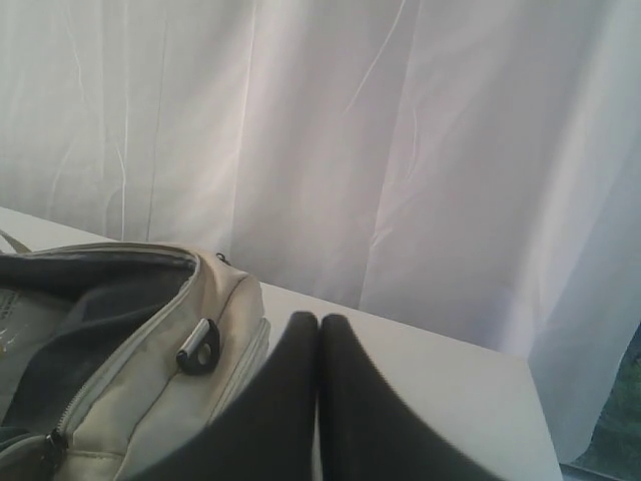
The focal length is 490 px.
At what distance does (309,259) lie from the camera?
76.8 cm

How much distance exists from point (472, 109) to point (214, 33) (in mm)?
371

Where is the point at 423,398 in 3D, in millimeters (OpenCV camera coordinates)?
(127, 221, 609)

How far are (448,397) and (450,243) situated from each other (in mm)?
213

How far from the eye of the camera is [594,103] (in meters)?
0.620

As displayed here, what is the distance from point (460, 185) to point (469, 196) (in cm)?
2.0

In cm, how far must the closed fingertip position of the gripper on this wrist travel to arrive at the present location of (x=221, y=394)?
21.7

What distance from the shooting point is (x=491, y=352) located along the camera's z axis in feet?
2.387

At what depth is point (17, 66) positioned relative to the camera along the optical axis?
797mm

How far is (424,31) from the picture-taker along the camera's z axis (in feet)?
2.095

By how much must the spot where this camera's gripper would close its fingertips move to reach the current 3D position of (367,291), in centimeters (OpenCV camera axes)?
(7.5, 8.1, 64.7)

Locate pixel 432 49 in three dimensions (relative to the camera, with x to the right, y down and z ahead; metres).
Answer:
(0.146, -0.219, 0.643)

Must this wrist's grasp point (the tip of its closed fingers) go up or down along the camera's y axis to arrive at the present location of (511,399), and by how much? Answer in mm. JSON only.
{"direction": "down", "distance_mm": 199}

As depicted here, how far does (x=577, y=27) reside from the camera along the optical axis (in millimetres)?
601

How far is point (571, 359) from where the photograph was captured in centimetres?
72.4

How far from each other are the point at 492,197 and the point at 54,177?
703 millimetres

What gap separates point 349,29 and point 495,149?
0.252 metres

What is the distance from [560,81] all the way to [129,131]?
2.026 feet

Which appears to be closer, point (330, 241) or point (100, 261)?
point (100, 261)

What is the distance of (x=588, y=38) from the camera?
0.603 metres

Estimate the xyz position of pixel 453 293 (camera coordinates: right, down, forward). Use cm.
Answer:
(20.0, 11.2, 73.9)

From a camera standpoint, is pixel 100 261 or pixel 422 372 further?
pixel 422 372

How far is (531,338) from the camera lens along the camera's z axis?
73.2cm

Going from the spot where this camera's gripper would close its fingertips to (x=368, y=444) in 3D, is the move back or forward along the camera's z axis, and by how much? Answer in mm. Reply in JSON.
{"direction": "back", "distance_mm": 53}
